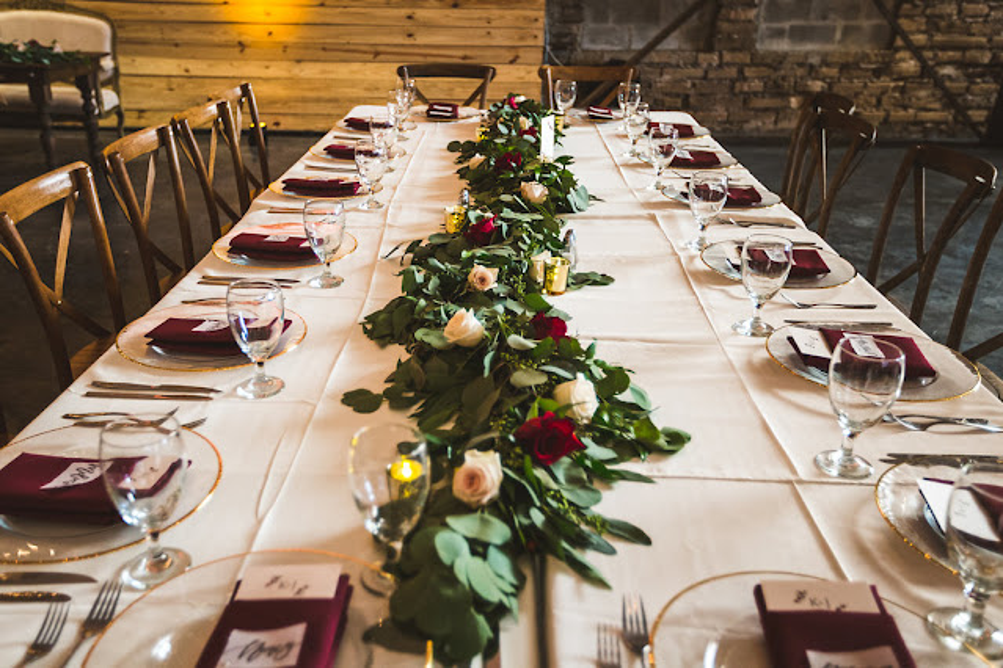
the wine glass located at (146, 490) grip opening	0.08 metres
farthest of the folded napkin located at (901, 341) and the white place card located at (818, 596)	The folded napkin
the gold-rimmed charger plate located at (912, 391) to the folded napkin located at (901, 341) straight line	0.12 metres
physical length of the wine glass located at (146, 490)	0.18 metres
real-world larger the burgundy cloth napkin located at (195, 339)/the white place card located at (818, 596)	The burgundy cloth napkin
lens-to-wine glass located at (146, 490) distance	1.15 metres
